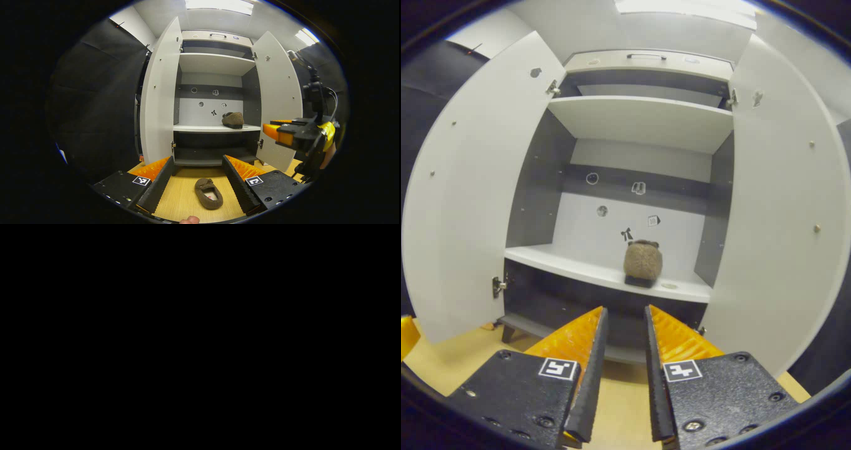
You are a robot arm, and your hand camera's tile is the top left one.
Between the shoe cabinet located at 215,127 and pixel 228,80, which is at greater depth?
A) pixel 228,80
B) the shoe cabinet located at 215,127
A
Checking: how far is pixel 117,133 from my camera right now?
A) 36.2cm
B) 65.5cm
B
Is pixel 131,133 in excess of 200cm from the lens?
A) No
B) Yes
A
Work out how far pixel 191,155 is from the camera's viewpoint.
A) 50.0cm
B) 79.7cm
A
If I'm looking through this camera, how far away is pixel 180,84?
A) 424.9cm
B) 232.1cm
C) 126.8cm
D) 69.2cm
D
